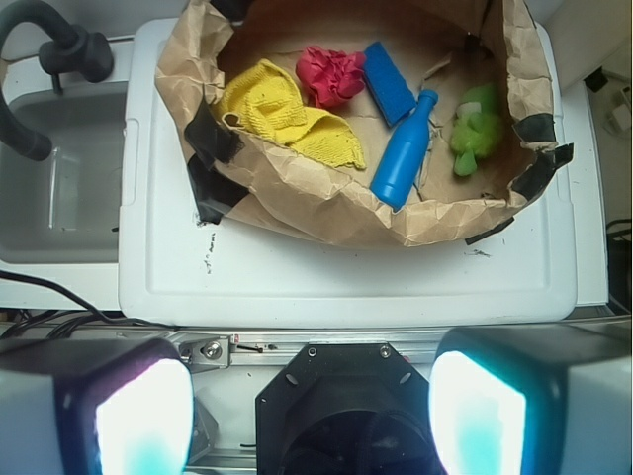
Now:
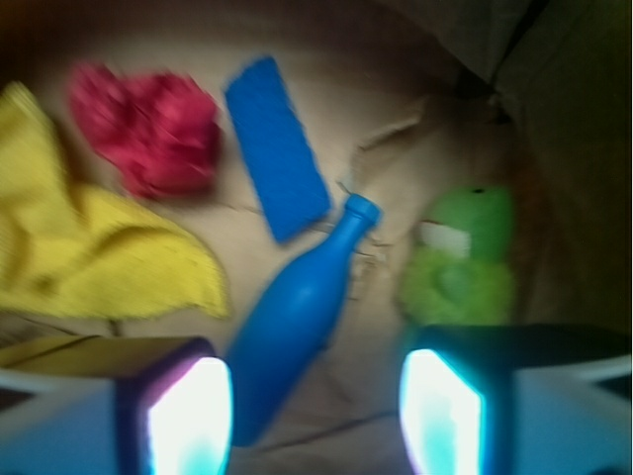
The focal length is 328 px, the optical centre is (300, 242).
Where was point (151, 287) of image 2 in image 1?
[330, 152]
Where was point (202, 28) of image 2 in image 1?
[339, 32]
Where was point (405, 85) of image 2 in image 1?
[439, 51]
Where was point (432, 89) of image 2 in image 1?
[453, 51]
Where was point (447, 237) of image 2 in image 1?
[470, 107]
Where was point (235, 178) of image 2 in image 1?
[362, 102]
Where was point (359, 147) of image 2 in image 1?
[423, 79]
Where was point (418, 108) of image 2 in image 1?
[449, 56]
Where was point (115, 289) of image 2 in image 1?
[315, 151]
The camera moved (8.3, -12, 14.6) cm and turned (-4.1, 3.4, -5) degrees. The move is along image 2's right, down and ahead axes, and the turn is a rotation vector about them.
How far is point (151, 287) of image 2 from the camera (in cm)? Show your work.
In image 1: (330, 152)
Lens distortion: small
Corrected for the turn = (330, 152) rotated by (4.1, -3.4, 5) degrees = (320, 129)
Parallax in x = 320 − 151 = 169 px
Pixels from centre = 320 − 300 = 20 px
Depth = (focal length × move right − pixels from centre × move ahead) / parallax = (328 × 8.3 − 20 × 14.6) / 169 = (2722.4 − 292) / 169 = 2430.4 / 169 = 14.4 cm
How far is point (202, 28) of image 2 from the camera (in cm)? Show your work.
In image 1: (339, 32)
Lens distortion: too large to triangulate
Estimated depth ≈ 14.4 cm
